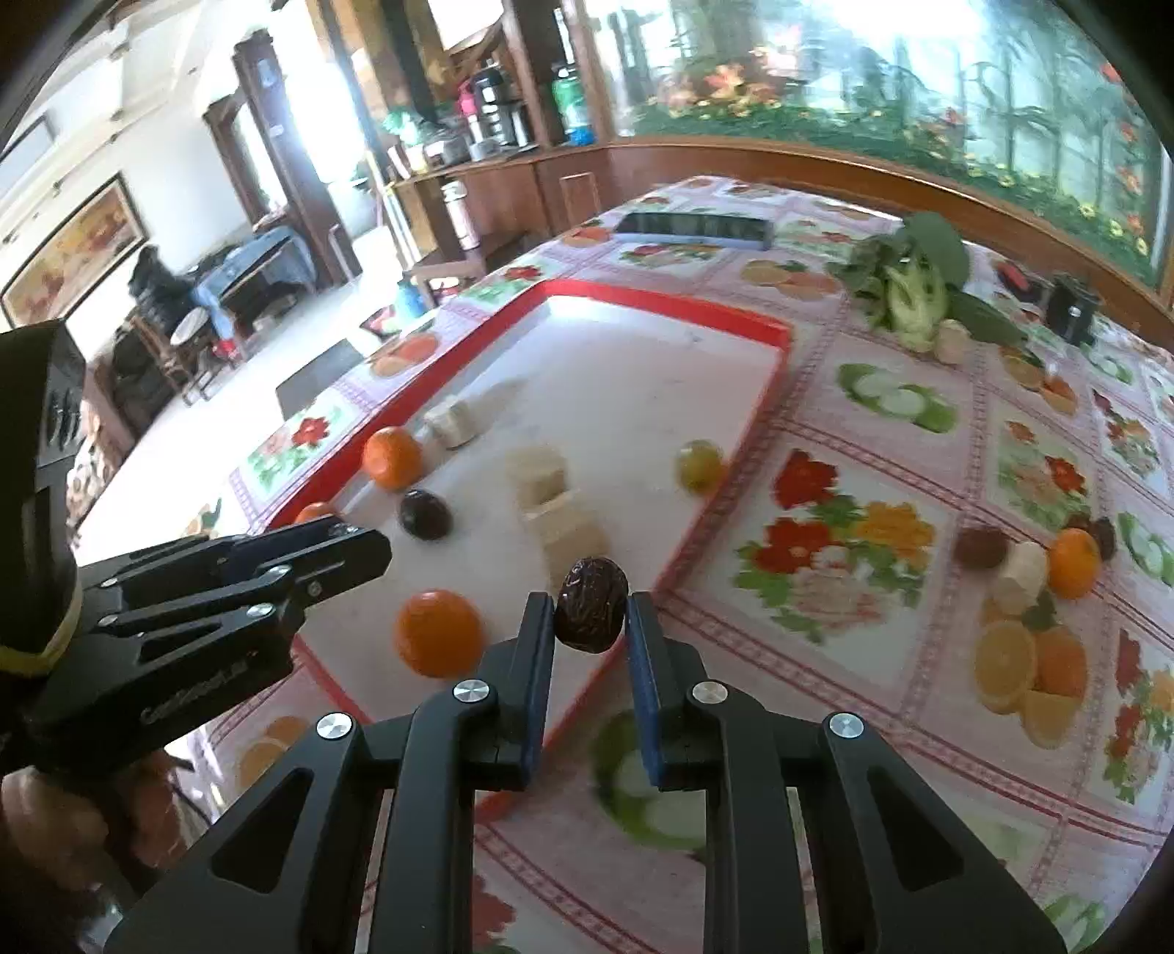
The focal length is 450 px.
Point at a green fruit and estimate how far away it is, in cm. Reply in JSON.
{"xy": [698, 464], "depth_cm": 20.0}
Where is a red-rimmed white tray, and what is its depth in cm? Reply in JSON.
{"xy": [636, 403], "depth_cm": 25.8}
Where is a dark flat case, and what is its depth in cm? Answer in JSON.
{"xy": [693, 230], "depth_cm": 40.2}
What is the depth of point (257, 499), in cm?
27.1
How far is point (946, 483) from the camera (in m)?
0.182
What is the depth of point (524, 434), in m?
0.259
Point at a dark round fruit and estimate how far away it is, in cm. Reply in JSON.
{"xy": [425, 514], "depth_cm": 21.0}
